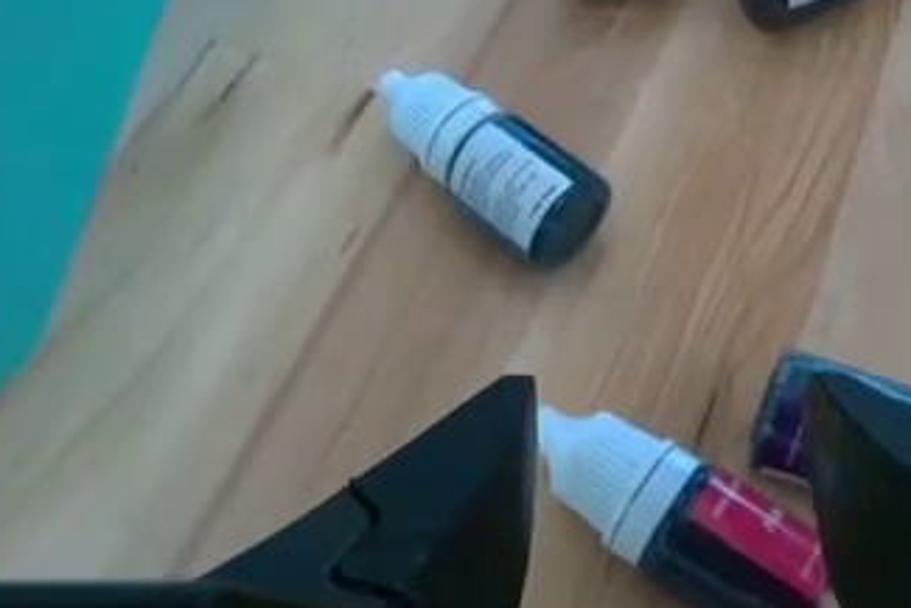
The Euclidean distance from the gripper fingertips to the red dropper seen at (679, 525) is two centimetres.
